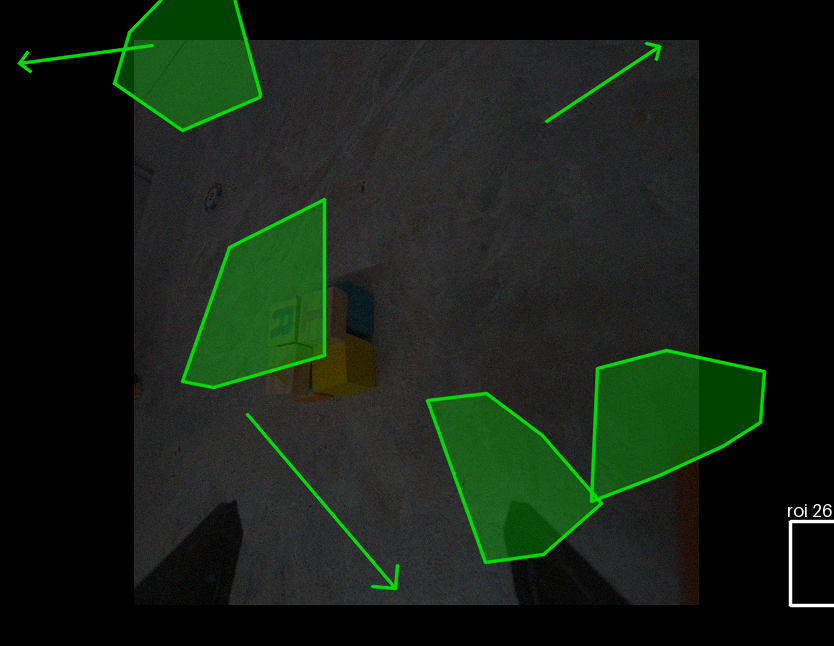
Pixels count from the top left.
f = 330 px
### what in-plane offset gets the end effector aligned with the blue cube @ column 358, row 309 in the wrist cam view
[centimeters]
0.5 cm to the left; 0.1 cm up

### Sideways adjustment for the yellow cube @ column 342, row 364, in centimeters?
1.5 cm to the left

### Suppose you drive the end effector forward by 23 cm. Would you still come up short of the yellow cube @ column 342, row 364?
no

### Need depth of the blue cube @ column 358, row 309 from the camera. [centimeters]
22.2 cm

